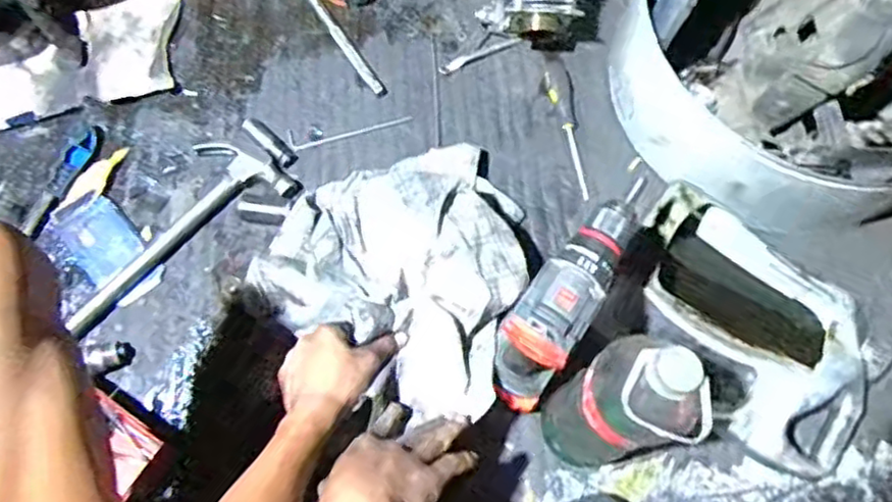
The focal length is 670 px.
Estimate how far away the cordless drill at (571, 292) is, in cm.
64.8
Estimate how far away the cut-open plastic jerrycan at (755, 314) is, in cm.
74.4
